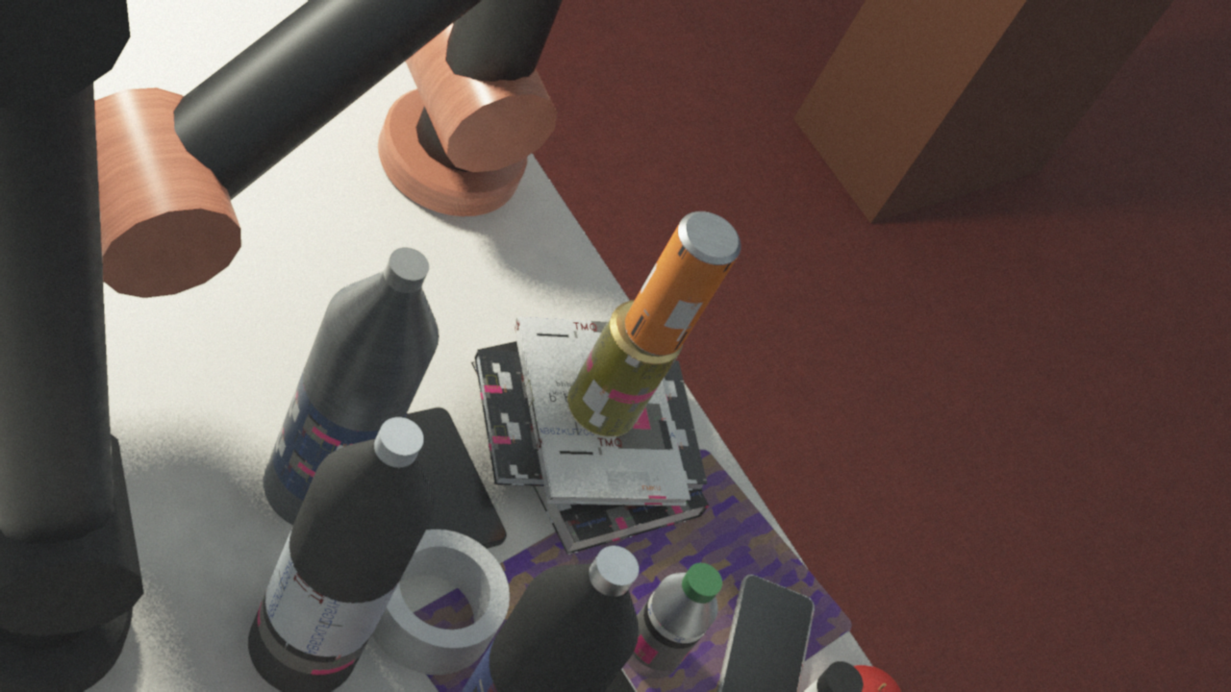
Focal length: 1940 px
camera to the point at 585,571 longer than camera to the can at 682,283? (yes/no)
no
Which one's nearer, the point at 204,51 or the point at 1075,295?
the point at 204,51
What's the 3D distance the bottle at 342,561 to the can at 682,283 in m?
0.37 metres
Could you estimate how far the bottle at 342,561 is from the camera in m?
1.36 metres
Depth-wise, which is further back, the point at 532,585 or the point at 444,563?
the point at 444,563
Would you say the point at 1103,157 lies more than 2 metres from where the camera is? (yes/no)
yes
